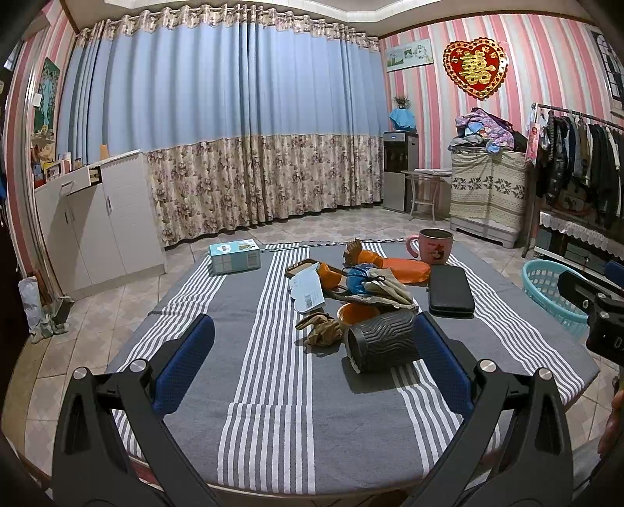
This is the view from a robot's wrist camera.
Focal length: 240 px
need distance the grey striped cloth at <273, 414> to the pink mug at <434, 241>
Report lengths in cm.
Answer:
The grey striped cloth at <273, 414> and the pink mug at <434, 241> are 42.7 centimeters apart.
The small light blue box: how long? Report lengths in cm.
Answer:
The maximum extent of the small light blue box is roughly 10.7 centimeters.
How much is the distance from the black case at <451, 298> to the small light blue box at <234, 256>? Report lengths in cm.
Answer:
A string stretched from the black case at <451, 298> to the small light blue box at <234, 256> would measure 42.8 centimeters.
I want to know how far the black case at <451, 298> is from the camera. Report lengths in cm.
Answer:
The estimated depth of the black case at <451, 298> from the camera is 34.3 centimeters.
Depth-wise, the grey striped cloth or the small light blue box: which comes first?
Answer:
The nearer to the camera, of the grey striped cloth and the small light blue box, is the grey striped cloth.
